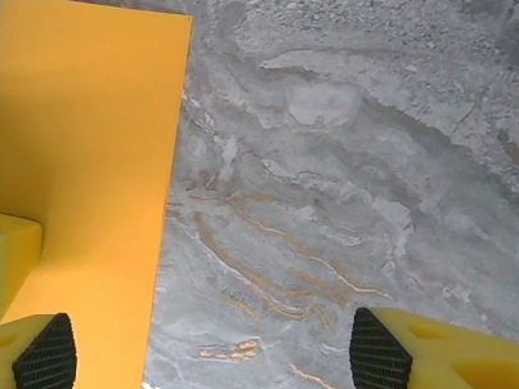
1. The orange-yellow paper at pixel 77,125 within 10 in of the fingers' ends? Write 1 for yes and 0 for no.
1
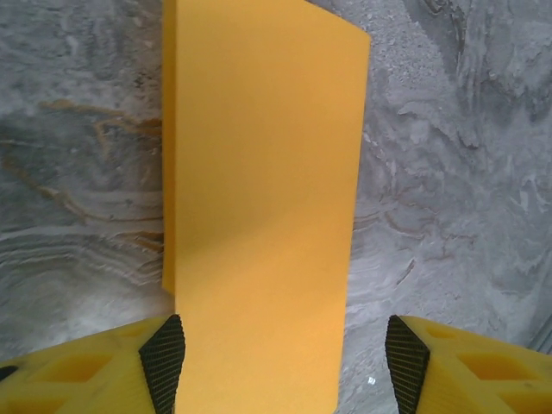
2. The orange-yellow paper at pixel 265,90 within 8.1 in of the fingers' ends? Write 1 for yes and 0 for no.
1
